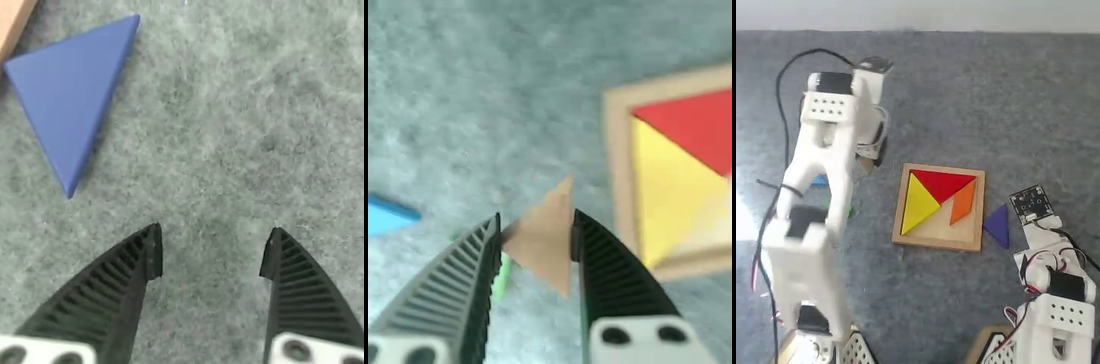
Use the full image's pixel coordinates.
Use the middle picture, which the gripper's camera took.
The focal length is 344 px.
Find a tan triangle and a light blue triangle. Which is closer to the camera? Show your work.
Tan triangle: at (545, 236), depth ≈ 10.9 cm
Light blue triangle: at (375, 217), depth ≈ 18.5 cm
Depths: 10.9 < 18.5
Closer to the camera: tan triangle
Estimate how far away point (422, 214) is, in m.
0.193
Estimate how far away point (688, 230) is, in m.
0.187
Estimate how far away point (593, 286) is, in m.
0.091
